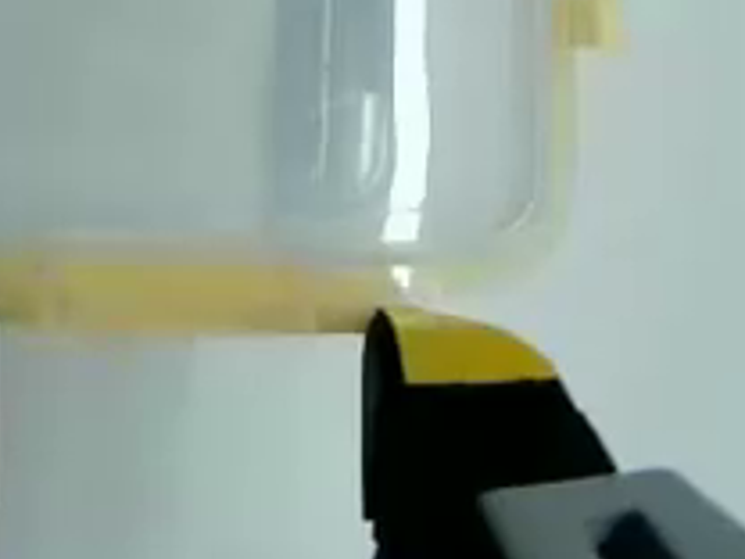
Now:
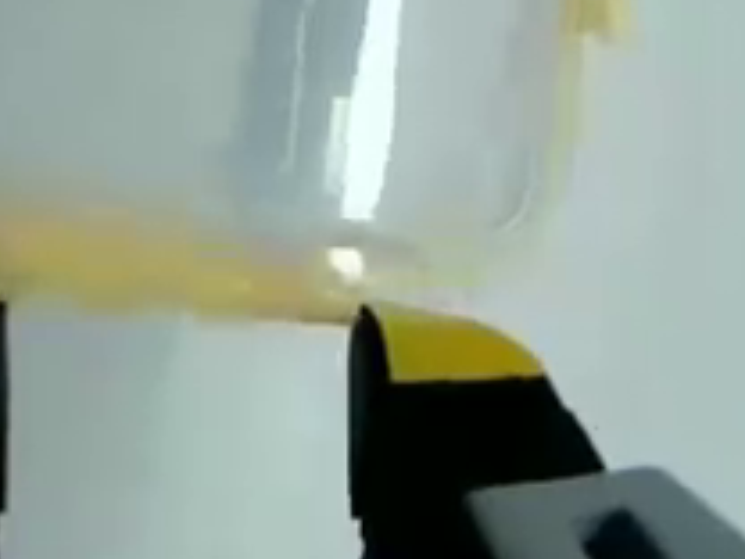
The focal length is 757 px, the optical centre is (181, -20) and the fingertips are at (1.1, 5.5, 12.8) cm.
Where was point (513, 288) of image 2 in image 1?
[524, 287]
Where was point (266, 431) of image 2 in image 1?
[292, 436]
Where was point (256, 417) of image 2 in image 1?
[275, 428]
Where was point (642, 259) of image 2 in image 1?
[659, 243]
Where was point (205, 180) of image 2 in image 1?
[235, 200]
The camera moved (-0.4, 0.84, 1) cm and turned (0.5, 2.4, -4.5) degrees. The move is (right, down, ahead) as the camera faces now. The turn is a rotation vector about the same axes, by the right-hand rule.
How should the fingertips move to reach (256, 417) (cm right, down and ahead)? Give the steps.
Match in image 1: (275, 428)
Lens distortion: too large to triangulate
Depth by eye: about 16.4 cm
Right of the camera: about 1.8 cm
Down from the camera: about 10.8 cm
Offset = (right, down, depth) - fingertips = (1.8, 10.8, 16.4) - (1.1, 5.5, 12.8) = (0.7, 5.3, 3.6) cm
Between the fingers? no
